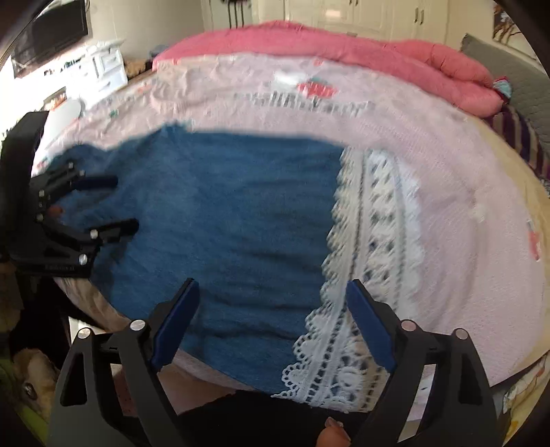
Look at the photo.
(1) Tell me how far into the scene the surface at 209,55 sits, measured from the camera. Use meters. Tell me briefly.
Solution: It's roughly 0.594 m from the lens.
(2) Find the real distance, not the image one, between the surface at 147,66 and the surface at 264,49. Use meters. Tell me briefly.
Solution: Best guess: 1.492 m.
(3) What's the depth to the surface at 125,241? Use meters. Tell me briefly.
Solution: Approximately 0.157 m.
(4) Which is nearer in depth, the surface at 264,49 or the surface at 205,160? Tell me briefly.
Solution: It's the surface at 205,160.
(5) Based on this photo, what's the distance between the surface at 117,243 and the surface at 110,241? Use meters. Tell me briefly.
Solution: That's roughly 0.018 m.
(6) Measure how much further back the surface at 147,66 is relative to the surface at 117,243. Use meters. Tell me briefly.
Solution: The surface at 147,66 is farther by 1.050 m.
(7) How far off is the surface at 110,241 from whoever took this picture? Use meters. Tell me briefly.
Solution: I'd estimate 0.139 m.
